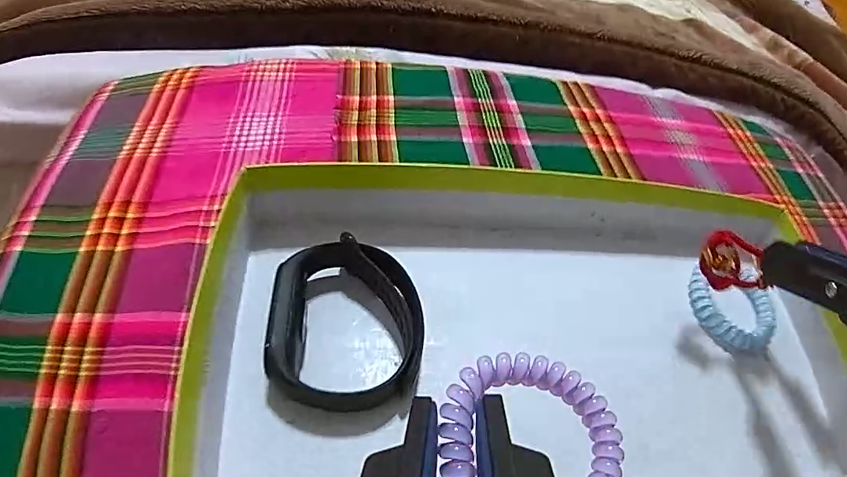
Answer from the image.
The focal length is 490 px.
A gripper closing on the black wristband at (366, 264) needs an opening of about fifty-three millimetres.
The depth of the white tray at (572, 268) is two hundred twelve millimetres.
Measured point to point, the purple coil at (510, 371) and the white tray at (572, 268) are ninety-two millimetres apart.
For the purple coil at (510, 371) versus the black wristband at (366, 264), closer to the camera is the purple coil.
